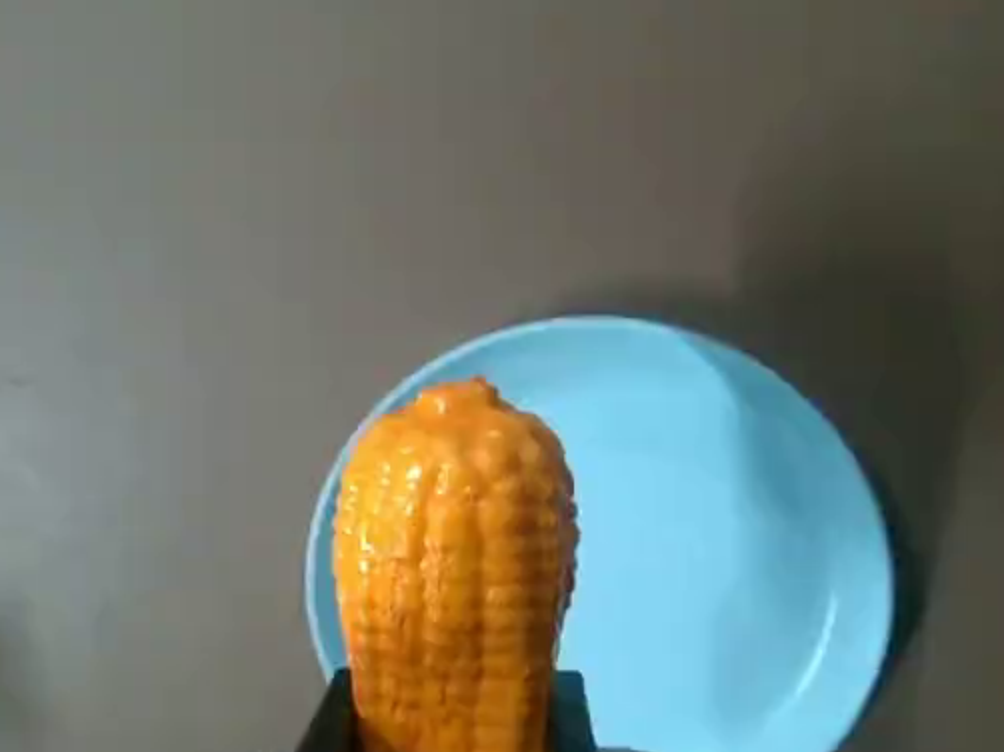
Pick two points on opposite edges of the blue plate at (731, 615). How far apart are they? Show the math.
Real size ≈ 16.8 cm
Edge pixels: (526, 324), (835, 749)
Apparent size = √((835 − 526)² + (749 − 324)²) = 525 px
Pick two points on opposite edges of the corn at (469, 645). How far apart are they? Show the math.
Real size ≈ 3.4 cm
Edge pixels: (347, 645), (555, 645)
Apparent size = 555 − 347 = 208 px
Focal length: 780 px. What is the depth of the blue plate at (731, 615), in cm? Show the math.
Distance = focal length × real size / apparent size = 780 × 16.8 / 525 = 25.0 cm
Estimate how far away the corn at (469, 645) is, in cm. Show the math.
Distance = focal length × real size / apparent size = 780 × 3.4 / 208 = 12.8 cm
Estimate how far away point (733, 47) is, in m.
0.218
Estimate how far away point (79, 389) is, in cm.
26.6
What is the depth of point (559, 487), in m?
0.129
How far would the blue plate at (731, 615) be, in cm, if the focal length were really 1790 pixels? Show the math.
Distance = focal length × real size / apparent size = 1790 × 16.8 / 525 = 57.3 cm
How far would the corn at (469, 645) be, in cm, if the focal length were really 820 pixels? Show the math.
Distance = focal length × real size / apparent size = 820 × 3.4 / 208 = 13.4 cm
